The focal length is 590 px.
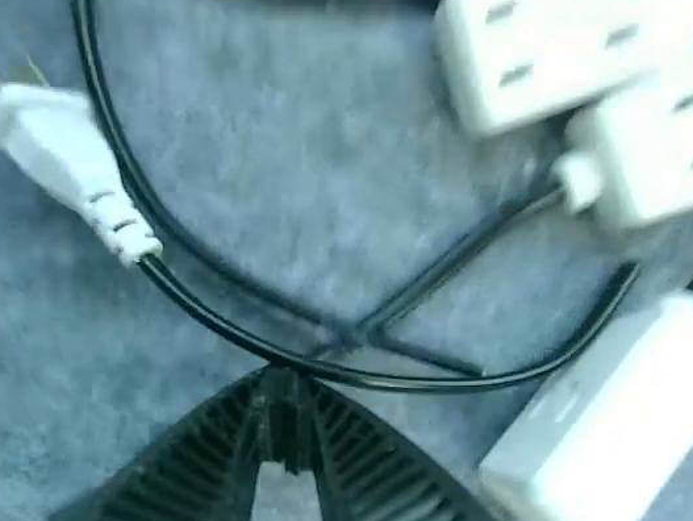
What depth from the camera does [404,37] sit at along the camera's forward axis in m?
0.139

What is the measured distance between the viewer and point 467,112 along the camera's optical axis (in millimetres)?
129

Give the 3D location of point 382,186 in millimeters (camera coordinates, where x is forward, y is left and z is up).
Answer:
(137, -8, 17)

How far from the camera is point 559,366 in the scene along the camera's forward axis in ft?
0.440

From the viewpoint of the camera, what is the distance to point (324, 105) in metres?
0.137

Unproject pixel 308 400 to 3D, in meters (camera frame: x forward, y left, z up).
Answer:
(0.107, 0.007, -0.025)

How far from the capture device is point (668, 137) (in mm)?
123

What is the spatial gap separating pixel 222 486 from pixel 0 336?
2.81 inches

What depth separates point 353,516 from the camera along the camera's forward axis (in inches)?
3.26

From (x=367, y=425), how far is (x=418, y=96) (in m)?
0.077

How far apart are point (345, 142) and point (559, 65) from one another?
47 millimetres

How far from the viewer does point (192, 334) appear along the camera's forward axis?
13.2cm

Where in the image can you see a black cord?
(207, 317)

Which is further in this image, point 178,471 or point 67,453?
point 67,453

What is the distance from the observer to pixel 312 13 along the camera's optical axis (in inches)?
5.42

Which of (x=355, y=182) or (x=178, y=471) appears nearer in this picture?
(x=178, y=471)

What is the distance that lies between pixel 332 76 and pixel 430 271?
0.164ft

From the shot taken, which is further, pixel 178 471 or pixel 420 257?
pixel 420 257
